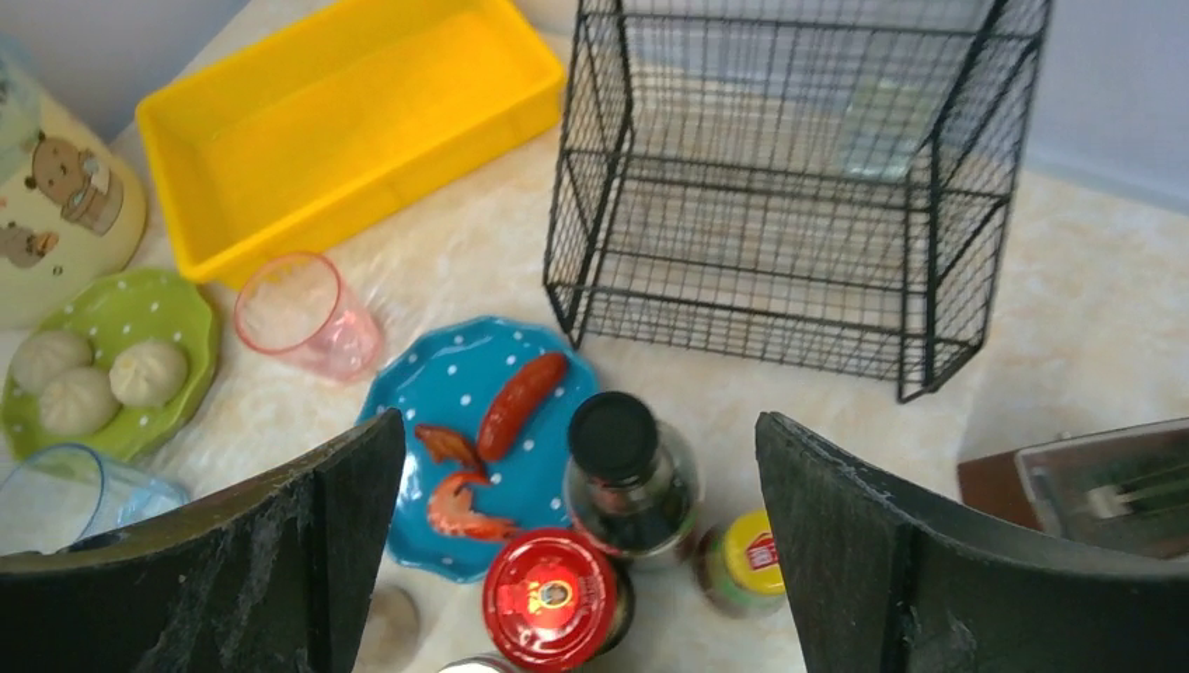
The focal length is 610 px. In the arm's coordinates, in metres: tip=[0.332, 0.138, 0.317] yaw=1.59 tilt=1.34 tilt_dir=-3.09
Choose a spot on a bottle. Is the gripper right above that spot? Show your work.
Bottle: pixel (633, 487)
Where the gripper would land: (605, 485)
Error right in the image ≈ 0.008 m
Error up in the image ≈ 0.002 m
Image right, in the arm's axes = (cos(yaw), sin(yaw)) = (cos(1.59), sin(1.59)) = (-0.019, 1.000)
Image up, in the arm's axes = (-sin(yaw), cos(yaw)) = (-1.000, -0.019)
Move = error right * image right + error up * image up = 0.008 * (-0.019, 1.000) + 0.002 * (-1.000, -0.019) = (-0.002, 0.008) m
Goal = tip + move = (0.332, 0.138) + (-0.002, 0.008) = (0.330, 0.146) m
Length of the move = sqrt((-0.002)^2 + 0.008^2) = 0.008 m
Lined up (within 0.02 m)? 0.008 < 0.02, so yes
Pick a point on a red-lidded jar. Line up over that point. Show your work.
Red-lidded jar: pixel (558, 599)
Where the gripper would land: (605, 485)
Error right in the image ≈ -0.035 m
Error up in the image ≈ -0.028 m
Image right, in the arm's axes = (cos(yaw), sin(yaw)) = (cos(1.59), sin(1.59)) = (-0.019, 1.000)
Image up, in the arm's axes = (-sin(yaw), cos(yaw)) = (-1.000, -0.019)
Move = error right * image right + error up * image up = -0.035 * (-0.019, 1.000) + (-0.028) * (-1.000, -0.019) = (0.029, -0.034) m
Goal = tip + move = (0.332, 0.138) + (0.029, -0.034) = (0.361, 0.104) m
Length of the move = sqrt(0.029^2 + (-0.034)^2) = 0.045 m
Already lined up (within 0.02 m)? 0.045 >= 0.02, so no
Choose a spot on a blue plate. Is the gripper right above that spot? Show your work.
Blue plate: pixel (447, 375)
Where the gripper would land: (605, 485)
Error right in the image ≈ -0.150 m
Error up in the image ≈ 0.146 m
Image right, in the arm's axes = (cos(yaw), sin(yaw)) = (cos(1.59), sin(1.59)) = (-0.019, 1.000)
Image up, in the arm's axes = (-sin(yaw), cos(yaw)) = (-1.000, -0.019)
Move = error right * image right + error up * image up = -0.150 * (-0.019, 1.000) + 0.146 * (-1.000, -0.019) = (-0.143, -0.153) m
Goal = tip + move = (0.332, 0.138) + (-0.143, -0.153) = (0.189, -0.015) m
Length of the move = sqrt((-0.143)^2 + (-0.153)^2) = 0.209 m
Lined up (within 0.02 m)? 0.209 >= 0.02, so no
